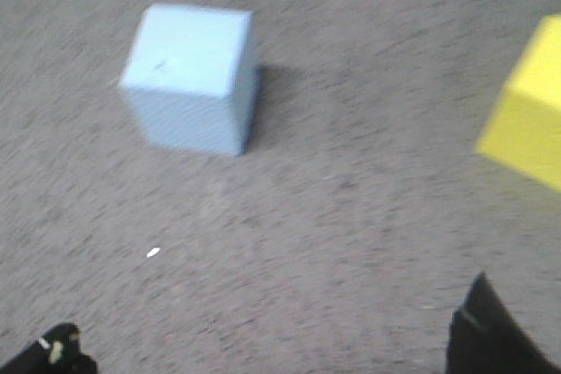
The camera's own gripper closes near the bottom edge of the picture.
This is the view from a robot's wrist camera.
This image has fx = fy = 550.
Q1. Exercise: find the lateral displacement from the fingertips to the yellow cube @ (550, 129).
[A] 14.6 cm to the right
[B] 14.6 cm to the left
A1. A

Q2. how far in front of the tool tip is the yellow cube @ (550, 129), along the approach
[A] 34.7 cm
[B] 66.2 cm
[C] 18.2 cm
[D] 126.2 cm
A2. C

